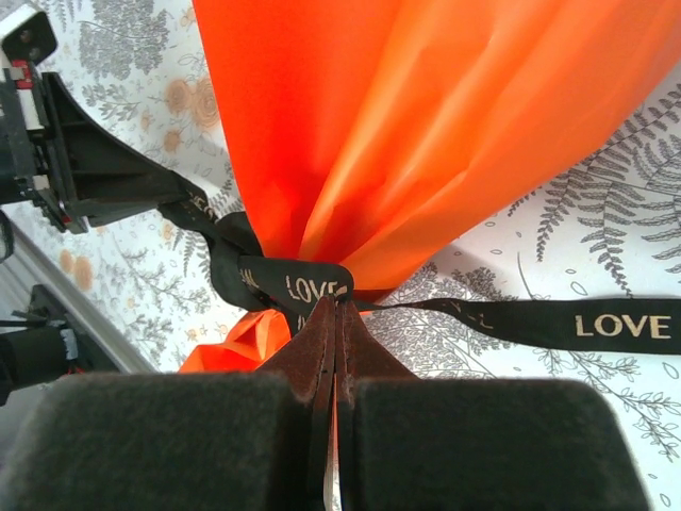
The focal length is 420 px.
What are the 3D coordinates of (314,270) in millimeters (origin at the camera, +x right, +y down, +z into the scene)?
(-11, 7, 161)

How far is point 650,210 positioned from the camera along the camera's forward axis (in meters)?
0.191

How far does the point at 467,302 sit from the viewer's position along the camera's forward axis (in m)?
0.238

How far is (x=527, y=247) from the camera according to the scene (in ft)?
0.721

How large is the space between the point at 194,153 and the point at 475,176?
26.8 centimetres

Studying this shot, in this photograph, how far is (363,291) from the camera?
0.202 metres

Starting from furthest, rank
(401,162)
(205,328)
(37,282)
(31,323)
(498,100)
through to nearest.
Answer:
1. (37,282)
2. (31,323)
3. (205,328)
4. (401,162)
5. (498,100)

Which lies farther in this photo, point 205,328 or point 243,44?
point 205,328

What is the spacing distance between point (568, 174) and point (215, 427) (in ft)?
0.724

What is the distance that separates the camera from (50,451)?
1.22 inches

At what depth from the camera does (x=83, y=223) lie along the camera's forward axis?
299 mm

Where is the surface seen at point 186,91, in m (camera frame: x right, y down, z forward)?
(-0.134, -0.140, 0.358)

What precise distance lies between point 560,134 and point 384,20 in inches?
3.35

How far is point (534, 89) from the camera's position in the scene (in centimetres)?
15.0

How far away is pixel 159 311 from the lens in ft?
1.301

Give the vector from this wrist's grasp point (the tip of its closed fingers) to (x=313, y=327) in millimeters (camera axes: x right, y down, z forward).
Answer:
(-6, 0, -37)

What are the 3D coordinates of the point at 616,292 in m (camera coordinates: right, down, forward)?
(0.132, 0.018, 0.200)

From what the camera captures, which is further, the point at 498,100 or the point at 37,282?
the point at 37,282

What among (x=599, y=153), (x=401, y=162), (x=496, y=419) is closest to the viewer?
(x=496, y=419)

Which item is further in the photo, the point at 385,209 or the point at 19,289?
the point at 19,289

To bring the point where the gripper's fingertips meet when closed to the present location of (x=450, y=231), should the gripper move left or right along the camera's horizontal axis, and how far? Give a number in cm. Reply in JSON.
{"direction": "right", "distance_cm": 4.8}

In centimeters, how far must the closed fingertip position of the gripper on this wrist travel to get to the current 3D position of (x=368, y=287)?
5.2

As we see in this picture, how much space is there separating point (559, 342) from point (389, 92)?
0.492 feet

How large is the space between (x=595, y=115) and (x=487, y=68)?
0.043 meters

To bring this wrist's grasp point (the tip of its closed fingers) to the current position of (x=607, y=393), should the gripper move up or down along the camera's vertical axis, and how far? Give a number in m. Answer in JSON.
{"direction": "down", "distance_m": 0.050}

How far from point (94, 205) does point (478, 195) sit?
0.807 ft

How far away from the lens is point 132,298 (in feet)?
1.377
